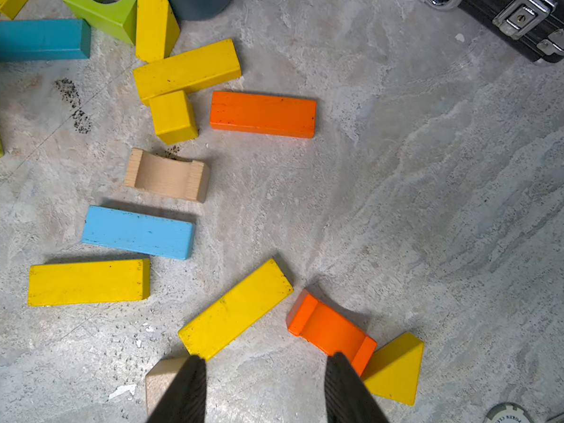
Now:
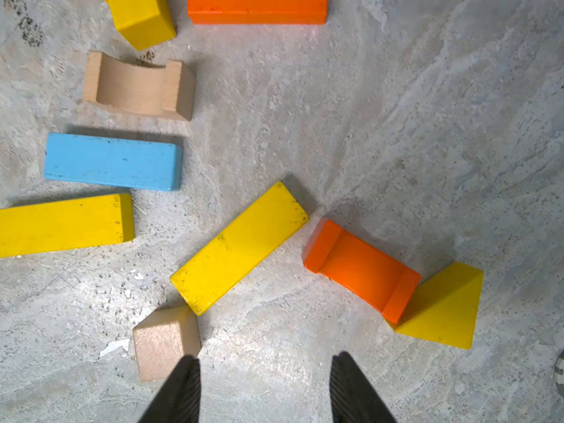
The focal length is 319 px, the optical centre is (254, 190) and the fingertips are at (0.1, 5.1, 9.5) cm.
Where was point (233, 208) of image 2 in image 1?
[233, 276]
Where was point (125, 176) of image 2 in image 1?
[149, 245]
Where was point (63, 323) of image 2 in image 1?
[80, 367]
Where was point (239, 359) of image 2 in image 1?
[229, 406]
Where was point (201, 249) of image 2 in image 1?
[205, 310]
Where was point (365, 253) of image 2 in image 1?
[336, 320]
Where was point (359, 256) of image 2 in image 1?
[332, 322]
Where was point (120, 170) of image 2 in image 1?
[145, 240]
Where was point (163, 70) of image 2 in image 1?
[187, 164]
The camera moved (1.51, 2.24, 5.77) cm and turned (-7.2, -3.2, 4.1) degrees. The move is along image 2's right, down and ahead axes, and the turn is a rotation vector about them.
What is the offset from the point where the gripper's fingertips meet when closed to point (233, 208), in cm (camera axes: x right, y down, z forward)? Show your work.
Match in image 1: (233, 276)
Lens distortion: small, but non-square pixels can throw off triangulation
Depth by eye ~ 21.5 cm
Right of the camera = (x - centre x) * depth / focal length = (233 - 254) * 21.5 / 319 = -1.4 cm
Down from the camera = (y - centre y) * depth / focal length = (208 - 190) * 21.5 / 319 = 1.2 cm
Offset = (right, down, depth) - fingertips = (-1.4, 1.2, 21.5) - (0.1, 5.1, 9.5) = (-1.5, -3.9, 12.0) cm
Between the fingers? no
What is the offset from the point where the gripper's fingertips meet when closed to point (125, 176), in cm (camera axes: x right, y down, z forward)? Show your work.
Match in image 1: (149, 245)
Lens distortion: small
With the camera's turn undone = (149, 245) rotated by (7.2, 3.2, -4.1) degrees = (172, 210)
Parallax in x = 172 - 125 = 47 px
Pixels from centre = 172 - 254 = -82 px
Depth = (focal length * move right - pixels from centre * move ahead) / parallax = (319 * 1.51 - (-82) * 5.77) / 47 = (481.69 - (-473.14)) / 47 = 954.83 / 47 = 20.3 cm
Right of the camera = (x - centre x) * depth / focal length = (125 - 254) * 20.3 / 319 = -8.2 cm
Down from the camera = (y - centre y) * depth / focal length = (176 - 190) * 20.3 / 319 = -0.9 cm
Offset = (right, down, depth) - fingertips = (-8.2, -0.9, 20.3) - (0.1, 5.1, 9.5) = (-8.3, -6.0, 10.8) cm
Between the fingers? no
